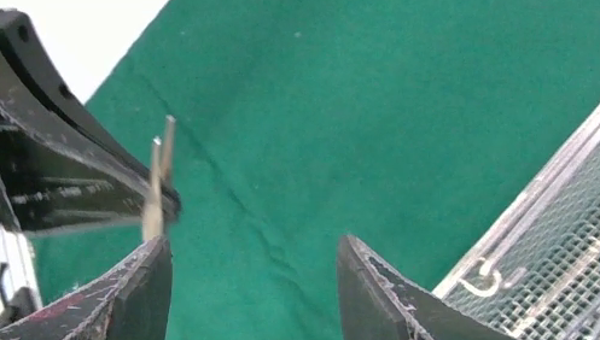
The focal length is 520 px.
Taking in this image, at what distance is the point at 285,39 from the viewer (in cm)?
54.4

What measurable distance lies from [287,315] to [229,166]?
17.1 centimetres

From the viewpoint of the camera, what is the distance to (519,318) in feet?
1.02

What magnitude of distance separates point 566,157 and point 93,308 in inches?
9.62

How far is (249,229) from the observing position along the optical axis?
46.9cm

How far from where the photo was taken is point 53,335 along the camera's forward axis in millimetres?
76

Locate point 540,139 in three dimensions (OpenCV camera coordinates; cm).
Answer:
(15.5, -2.0, 34.7)

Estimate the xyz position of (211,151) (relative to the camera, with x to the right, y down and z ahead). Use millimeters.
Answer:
(-93, -20, 546)

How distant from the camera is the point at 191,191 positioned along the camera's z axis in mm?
539

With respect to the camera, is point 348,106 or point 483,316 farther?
point 348,106

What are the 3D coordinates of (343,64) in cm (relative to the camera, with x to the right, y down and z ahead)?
(3.9, -9.6, 48.0)

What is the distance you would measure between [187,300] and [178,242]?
6.5 centimetres

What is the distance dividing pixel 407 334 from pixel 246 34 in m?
0.55

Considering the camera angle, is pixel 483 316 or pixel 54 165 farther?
pixel 483 316

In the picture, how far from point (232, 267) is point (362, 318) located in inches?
14.34

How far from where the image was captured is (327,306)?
39.1 cm

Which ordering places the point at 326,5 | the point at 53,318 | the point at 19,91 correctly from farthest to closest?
the point at 326,5 > the point at 19,91 > the point at 53,318

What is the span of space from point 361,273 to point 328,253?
29.8 cm

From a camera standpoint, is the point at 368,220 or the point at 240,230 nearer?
the point at 368,220

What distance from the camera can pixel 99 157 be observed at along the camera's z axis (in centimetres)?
24.1

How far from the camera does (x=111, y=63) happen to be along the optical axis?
0.79 meters

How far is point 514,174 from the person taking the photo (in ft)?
1.14

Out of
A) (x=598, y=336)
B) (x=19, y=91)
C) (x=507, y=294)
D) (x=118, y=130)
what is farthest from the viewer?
(x=118, y=130)
